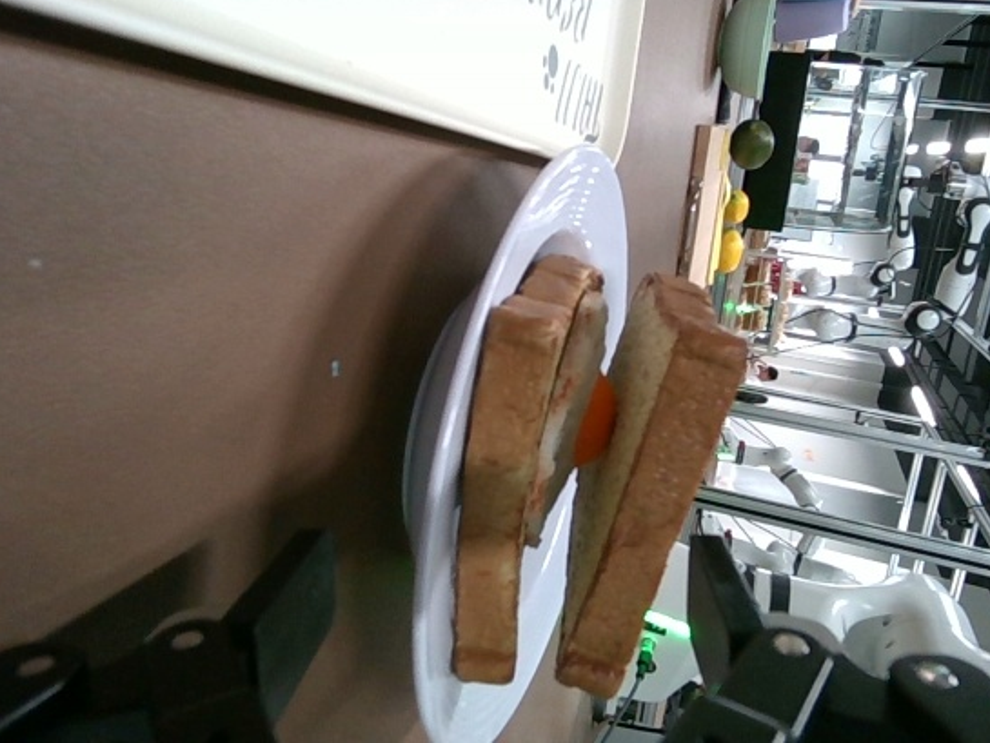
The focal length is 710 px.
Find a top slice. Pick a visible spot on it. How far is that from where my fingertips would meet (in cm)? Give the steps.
Where the fingertips would meet: pixel (511, 581), depth: about 16.4 cm
Top slice: pixel (651, 489), depth: about 19.6 cm
Forward = object depth - fingertip depth = 19.6 - 16.4 = 3.2 cm
Right of the fingertips: about 3.7 cm
Down from the fingertips: about -1.4 cm
Straight-line distance = sqrt(forward^2 + right^2 + down^2) = sqrt(3.2^2 + 3.7^2 + (-1.4)^2) = 5.1 cm
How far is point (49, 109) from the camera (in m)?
0.097
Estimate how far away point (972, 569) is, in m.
1.367
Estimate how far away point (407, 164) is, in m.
0.193
